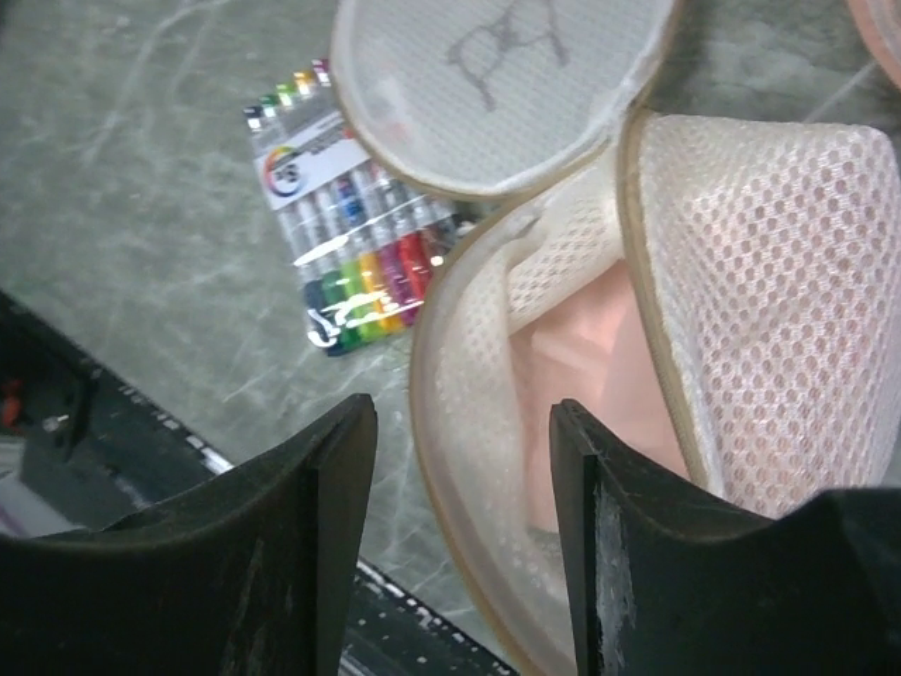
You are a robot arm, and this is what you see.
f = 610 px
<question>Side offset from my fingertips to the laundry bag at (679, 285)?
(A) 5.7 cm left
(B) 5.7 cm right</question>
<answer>B</answer>
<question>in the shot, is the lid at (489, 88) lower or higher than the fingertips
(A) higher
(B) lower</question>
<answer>A</answer>
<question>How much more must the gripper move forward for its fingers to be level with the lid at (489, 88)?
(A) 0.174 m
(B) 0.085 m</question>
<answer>A</answer>
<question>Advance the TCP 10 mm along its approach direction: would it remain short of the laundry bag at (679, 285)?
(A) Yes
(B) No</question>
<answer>A</answer>
